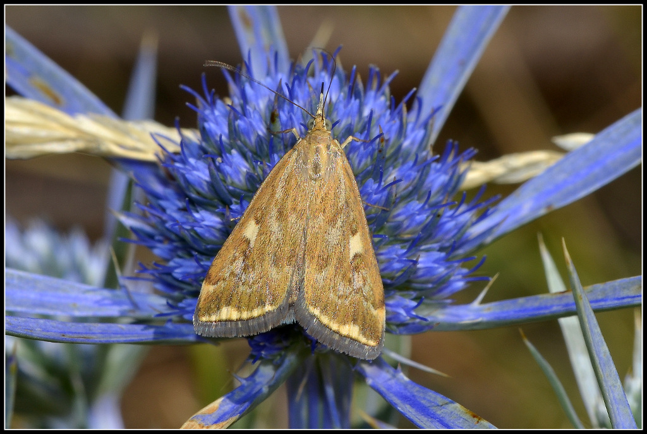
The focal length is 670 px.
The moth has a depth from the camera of 0.036 m.
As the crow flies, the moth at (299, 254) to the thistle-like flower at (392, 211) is 0.006 m.
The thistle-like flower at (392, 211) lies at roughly 0.038 m from the camera.
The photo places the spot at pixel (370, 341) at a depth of 0.034 m.
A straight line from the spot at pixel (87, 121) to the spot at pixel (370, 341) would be 0.022 m long.
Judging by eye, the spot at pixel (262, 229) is 0.037 m from the camera.
